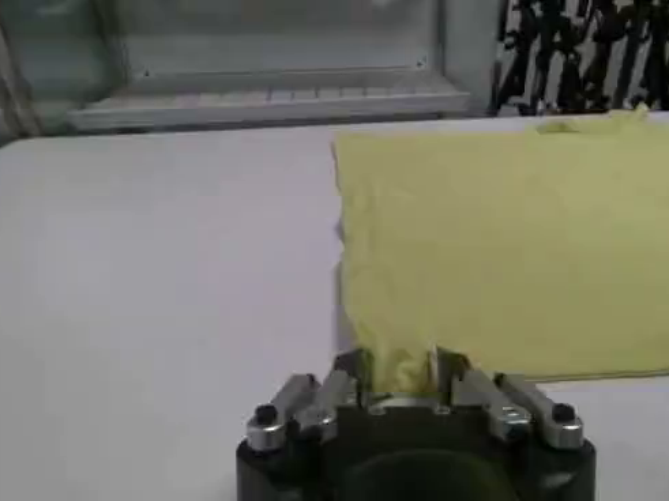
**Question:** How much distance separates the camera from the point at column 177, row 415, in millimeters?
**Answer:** Close to 208 mm.

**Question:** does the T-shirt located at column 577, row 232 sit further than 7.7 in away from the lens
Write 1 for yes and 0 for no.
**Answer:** 1

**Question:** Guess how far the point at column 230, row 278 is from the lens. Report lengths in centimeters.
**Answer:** The point at column 230, row 278 sits about 30.6 cm away.

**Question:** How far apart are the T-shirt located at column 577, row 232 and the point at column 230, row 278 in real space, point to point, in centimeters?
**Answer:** Approximately 25.8 cm.

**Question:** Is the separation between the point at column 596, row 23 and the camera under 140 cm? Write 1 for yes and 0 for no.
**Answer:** 1

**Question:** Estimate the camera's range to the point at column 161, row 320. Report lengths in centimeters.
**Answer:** I'd estimate 27.1 cm.

